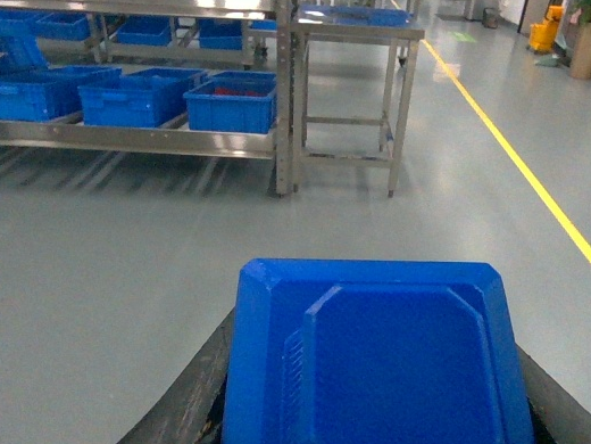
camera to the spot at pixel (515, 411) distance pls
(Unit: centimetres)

6.4 cm

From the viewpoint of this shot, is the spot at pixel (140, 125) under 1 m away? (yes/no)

No

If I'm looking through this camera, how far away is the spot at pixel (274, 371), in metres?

0.064 m

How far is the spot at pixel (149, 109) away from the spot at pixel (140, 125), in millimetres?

87 mm

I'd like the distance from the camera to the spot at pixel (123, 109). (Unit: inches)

76.8 in

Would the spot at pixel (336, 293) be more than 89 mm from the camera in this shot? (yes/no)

No

